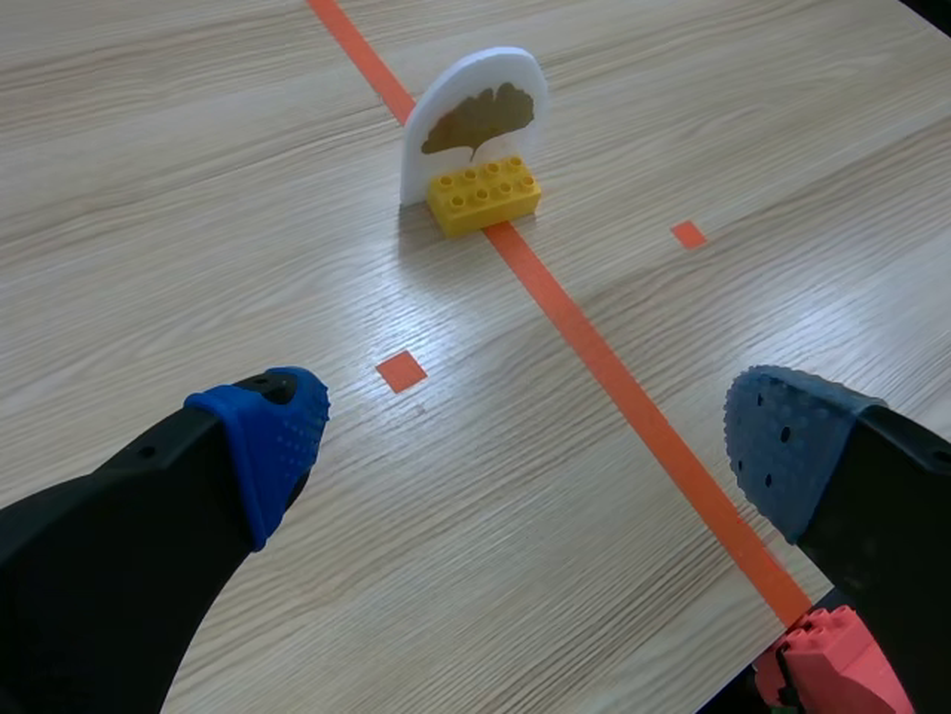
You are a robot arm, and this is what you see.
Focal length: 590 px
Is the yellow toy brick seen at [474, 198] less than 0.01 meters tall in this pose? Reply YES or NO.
NO.
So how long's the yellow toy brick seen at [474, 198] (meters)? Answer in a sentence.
Based on the photo, the length of the yellow toy brick seen at [474, 198] is estimated at 0.068 meters.
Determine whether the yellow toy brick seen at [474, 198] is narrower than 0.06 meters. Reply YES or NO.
YES.
